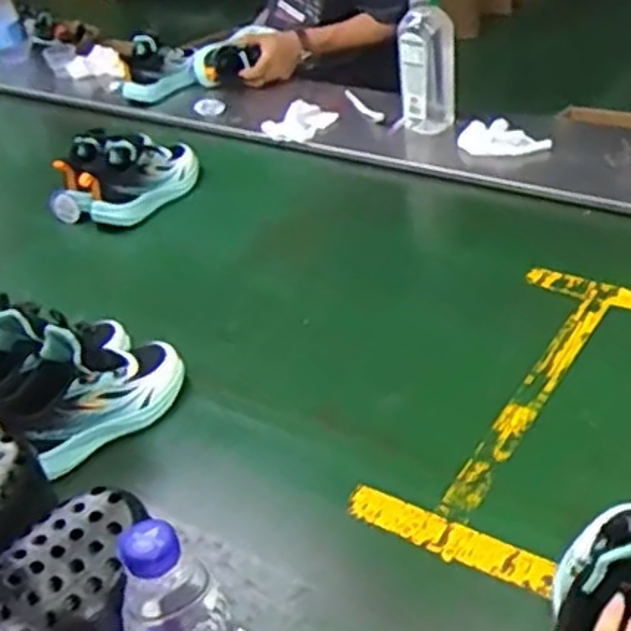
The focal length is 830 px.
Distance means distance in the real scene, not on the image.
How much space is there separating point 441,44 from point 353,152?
0.735ft

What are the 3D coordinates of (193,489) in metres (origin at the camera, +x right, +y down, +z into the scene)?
(-0.118, 0.170, 0.816)

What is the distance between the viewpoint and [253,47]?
1535 mm

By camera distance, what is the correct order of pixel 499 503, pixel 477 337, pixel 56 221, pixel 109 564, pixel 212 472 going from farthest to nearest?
pixel 56 221
pixel 477 337
pixel 212 472
pixel 499 503
pixel 109 564

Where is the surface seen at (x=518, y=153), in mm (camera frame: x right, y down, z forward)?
(308, -245, 1257)

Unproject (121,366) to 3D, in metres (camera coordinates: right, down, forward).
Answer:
(-0.197, 0.053, 0.860)

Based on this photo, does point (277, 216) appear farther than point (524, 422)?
Yes

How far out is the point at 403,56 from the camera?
4.201ft

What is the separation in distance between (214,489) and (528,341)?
0.382 metres

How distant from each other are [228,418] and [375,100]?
2.413 ft

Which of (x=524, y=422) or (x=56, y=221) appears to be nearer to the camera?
(x=524, y=422)

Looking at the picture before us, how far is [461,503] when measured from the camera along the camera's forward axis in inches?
29.63

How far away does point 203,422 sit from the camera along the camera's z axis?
2.914 ft

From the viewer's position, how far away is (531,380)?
876 millimetres

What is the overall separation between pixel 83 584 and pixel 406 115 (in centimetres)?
101.4

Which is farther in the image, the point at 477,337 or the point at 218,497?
the point at 477,337

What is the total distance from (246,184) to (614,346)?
0.628 m

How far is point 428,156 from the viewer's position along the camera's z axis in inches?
54.85

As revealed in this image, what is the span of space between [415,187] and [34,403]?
2.383 feet

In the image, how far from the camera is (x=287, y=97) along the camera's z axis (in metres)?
1.534

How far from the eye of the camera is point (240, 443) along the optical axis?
0.863 meters

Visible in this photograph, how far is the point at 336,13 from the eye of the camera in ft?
5.401

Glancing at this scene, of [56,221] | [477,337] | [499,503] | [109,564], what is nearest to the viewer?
[109,564]
